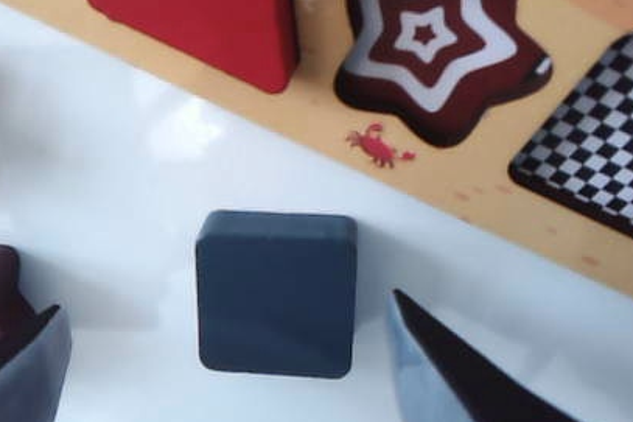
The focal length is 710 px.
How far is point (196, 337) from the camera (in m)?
0.157
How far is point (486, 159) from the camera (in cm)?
12.3
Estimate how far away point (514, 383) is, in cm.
9.7
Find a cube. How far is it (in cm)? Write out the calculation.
Location: (274, 271)
Opposite edges: (271, 373), (278, 214)
Apparent size = sqrt((278 - 271)^2 + (373 - 214)^2) = 159 px
Physical size: about 3.3 cm
Distance = focal length * physical size / apparent size = 710 * 3.3 / 159 = 14.7 cm
